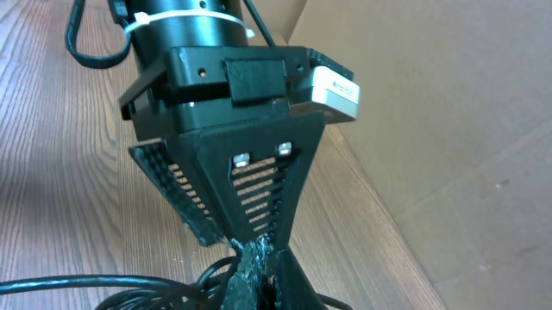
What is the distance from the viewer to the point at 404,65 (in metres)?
0.595

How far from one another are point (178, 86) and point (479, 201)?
56.1 centimetres

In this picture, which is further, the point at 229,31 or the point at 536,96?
the point at 536,96

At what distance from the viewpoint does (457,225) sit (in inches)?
20.45

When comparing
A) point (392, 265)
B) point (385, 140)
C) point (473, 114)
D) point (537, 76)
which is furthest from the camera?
point (385, 140)

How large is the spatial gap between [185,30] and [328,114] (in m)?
0.101

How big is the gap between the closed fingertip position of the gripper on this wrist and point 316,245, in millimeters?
458

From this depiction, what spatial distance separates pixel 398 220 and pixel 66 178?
648 millimetres

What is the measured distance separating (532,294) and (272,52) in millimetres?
570

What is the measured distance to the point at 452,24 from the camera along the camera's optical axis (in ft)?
1.672

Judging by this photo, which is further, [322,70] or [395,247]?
[395,247]

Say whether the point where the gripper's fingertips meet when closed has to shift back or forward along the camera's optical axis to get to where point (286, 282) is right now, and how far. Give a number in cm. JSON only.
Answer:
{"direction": "back", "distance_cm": 2.9}

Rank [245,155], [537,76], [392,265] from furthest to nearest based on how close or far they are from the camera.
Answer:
[392,265] > [537,76] > [245,155]

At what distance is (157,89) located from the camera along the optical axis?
4.46 inches

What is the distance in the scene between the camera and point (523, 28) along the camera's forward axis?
1.398 feet

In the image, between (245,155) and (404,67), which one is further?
(404,67)

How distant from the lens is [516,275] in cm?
44.7

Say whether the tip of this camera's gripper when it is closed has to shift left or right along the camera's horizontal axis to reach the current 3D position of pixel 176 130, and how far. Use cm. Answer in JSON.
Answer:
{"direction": "left", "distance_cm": 3.7}

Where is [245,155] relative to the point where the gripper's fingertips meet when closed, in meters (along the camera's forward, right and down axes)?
(0.014, -0.011, -0.034)

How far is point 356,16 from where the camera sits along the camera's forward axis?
2.306 feet

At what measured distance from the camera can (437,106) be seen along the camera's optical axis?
0.541 meters

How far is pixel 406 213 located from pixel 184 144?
0.618 metres

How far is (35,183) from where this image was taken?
1.386 feet

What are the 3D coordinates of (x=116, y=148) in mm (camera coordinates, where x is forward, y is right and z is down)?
(506, -285, -9)

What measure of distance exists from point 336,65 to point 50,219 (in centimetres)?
45.3

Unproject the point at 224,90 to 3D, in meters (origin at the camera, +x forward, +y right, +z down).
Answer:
(0.116, -0.020, -0.026)

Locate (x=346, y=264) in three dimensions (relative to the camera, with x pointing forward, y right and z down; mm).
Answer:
(521, 136, 208)
